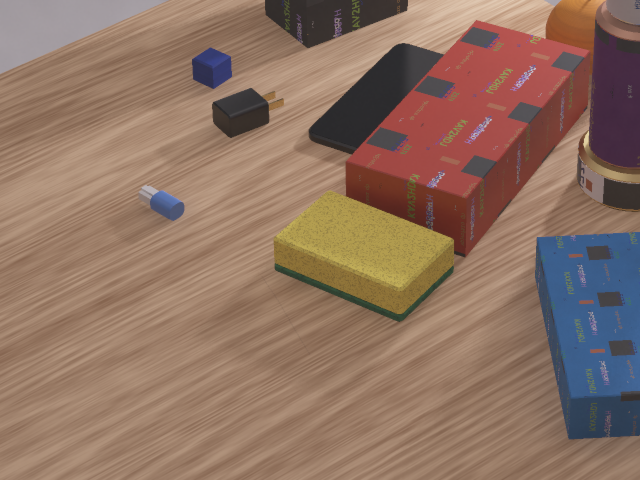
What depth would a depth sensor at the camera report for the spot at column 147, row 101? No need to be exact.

2.0 metres

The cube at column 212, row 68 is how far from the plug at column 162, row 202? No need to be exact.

0.2 metres

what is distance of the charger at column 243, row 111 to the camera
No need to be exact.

2.0 metres

